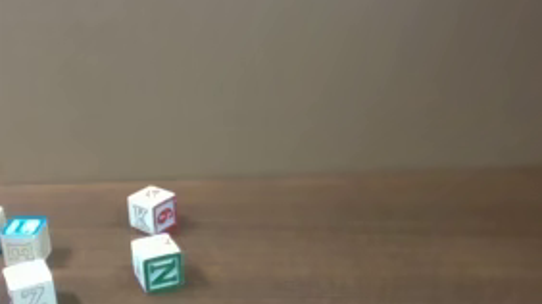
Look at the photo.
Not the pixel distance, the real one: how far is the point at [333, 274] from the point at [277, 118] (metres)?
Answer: Around 0.198 metres, point to point.
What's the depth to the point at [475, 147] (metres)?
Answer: The point at [475, 147] sits about 0.652 metres away.
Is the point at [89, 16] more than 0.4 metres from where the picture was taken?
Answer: yes
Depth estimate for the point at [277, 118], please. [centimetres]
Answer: It's about 62.2 centimetres away.
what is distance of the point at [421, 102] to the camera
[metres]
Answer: I'd estimate 0.629 metres.
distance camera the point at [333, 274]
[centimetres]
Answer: I'd say 47.1 centimetres.
